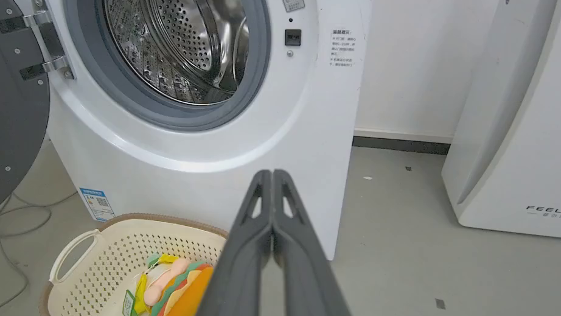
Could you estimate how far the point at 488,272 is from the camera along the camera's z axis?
0.657 metres

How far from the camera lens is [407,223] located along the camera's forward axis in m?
0.777

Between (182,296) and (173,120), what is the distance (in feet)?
1.030

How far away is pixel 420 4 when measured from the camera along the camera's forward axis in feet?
2.594

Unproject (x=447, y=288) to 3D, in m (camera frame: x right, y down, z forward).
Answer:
(0.345, 0.270, 0.629)

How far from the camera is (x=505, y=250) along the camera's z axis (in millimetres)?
701

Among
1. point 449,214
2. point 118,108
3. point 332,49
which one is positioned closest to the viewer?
point 332,49

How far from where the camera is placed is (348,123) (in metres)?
0.454

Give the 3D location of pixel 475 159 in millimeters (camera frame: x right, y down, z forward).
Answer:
(433, 3, 686)

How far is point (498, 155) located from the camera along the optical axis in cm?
62.2

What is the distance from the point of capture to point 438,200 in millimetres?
844

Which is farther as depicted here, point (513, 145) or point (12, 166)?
point (513, 145)

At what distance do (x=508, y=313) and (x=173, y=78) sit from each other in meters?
0.934

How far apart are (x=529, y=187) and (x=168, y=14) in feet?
3.156

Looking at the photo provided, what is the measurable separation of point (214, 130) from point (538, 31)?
22.51 inches

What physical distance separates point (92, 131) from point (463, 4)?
916 mm

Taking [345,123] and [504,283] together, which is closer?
[345,123]

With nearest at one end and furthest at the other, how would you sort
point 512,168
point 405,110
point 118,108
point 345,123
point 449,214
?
point 345,123 → point 118,108 → point 512,168 → point 449,214 → point 405,110

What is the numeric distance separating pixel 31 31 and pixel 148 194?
35.5 cm

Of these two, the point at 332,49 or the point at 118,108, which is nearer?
the point at 332,49

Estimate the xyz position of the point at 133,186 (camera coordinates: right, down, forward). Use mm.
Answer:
(-319, 60, 632)

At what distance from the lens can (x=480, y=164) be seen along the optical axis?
0.681m

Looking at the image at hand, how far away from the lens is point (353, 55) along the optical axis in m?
0.395
